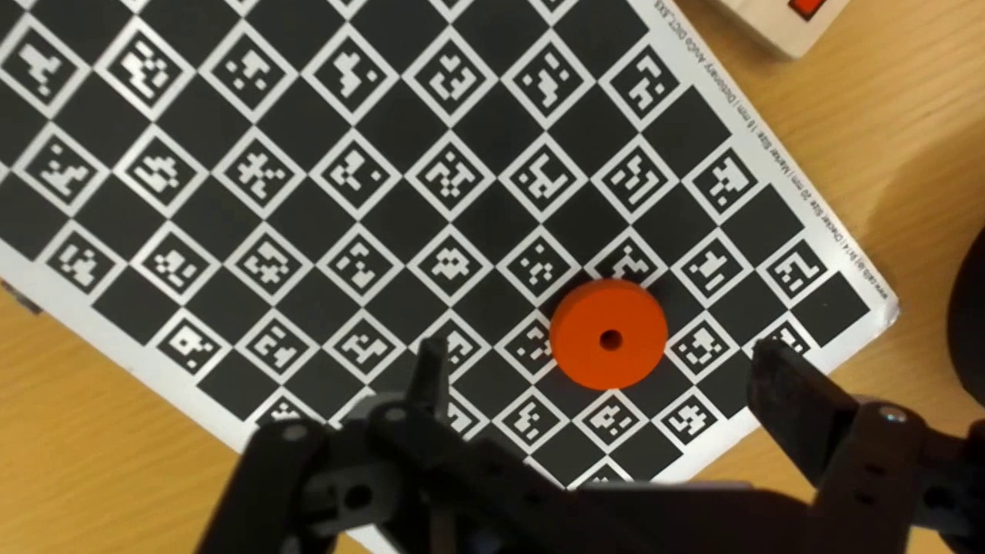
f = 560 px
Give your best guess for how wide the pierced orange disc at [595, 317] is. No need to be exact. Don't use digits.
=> four centimetres
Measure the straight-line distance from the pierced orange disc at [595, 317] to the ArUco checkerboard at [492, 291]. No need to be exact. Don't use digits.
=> three centimetres
